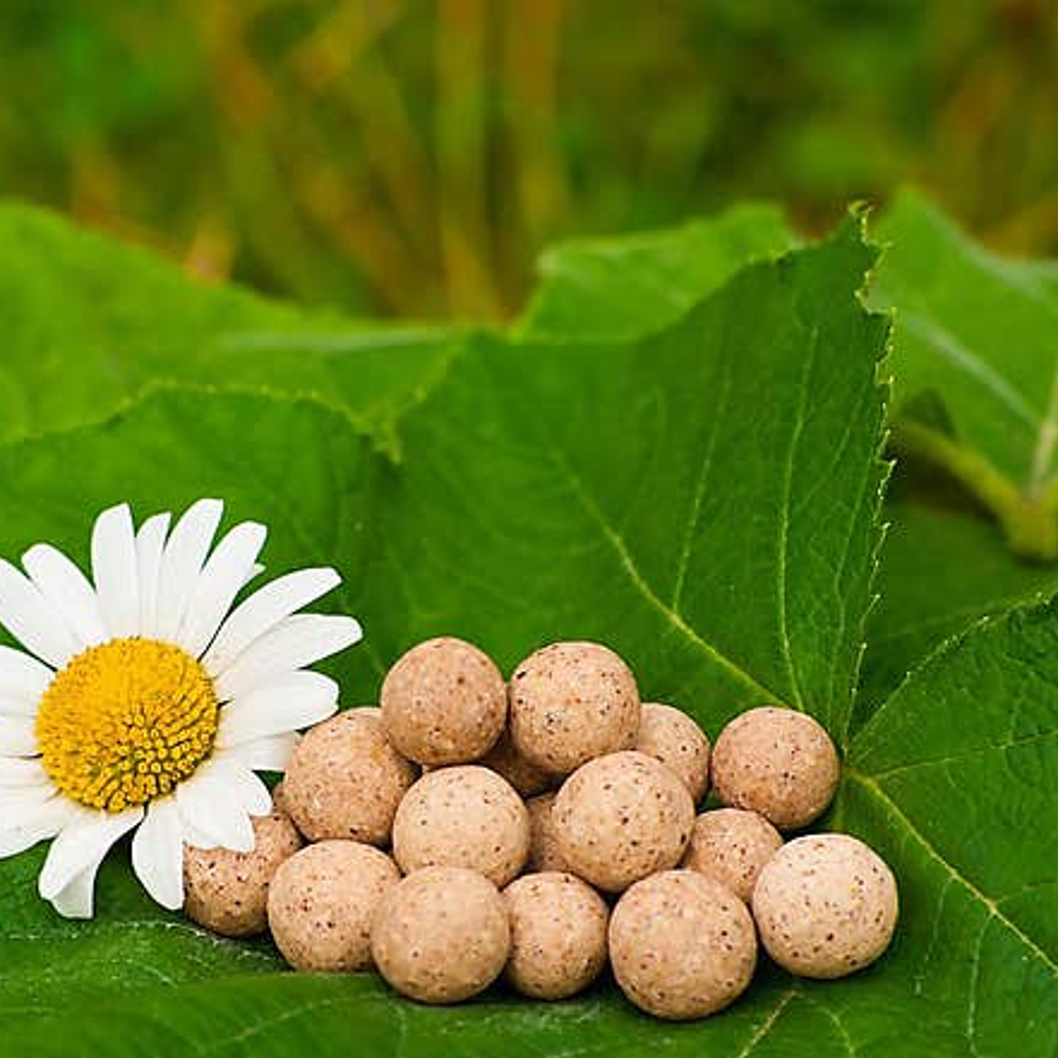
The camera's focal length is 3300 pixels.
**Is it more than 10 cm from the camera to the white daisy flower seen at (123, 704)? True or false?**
True

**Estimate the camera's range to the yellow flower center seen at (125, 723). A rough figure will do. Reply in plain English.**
The range from the camera to the yellow flower center seen at (125, 723) is 26 cm.

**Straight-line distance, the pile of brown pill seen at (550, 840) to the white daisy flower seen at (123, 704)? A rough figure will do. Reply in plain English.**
The pile of brown pill seen at (550, 840) and the white daisy flower seen at (123, 704) sit about 4 cm from each other.

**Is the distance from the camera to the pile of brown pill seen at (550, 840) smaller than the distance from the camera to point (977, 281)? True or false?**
True

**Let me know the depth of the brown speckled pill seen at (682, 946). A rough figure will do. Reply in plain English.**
The depth of the brown speckled pill seen at (682, 946) is 24 cm.

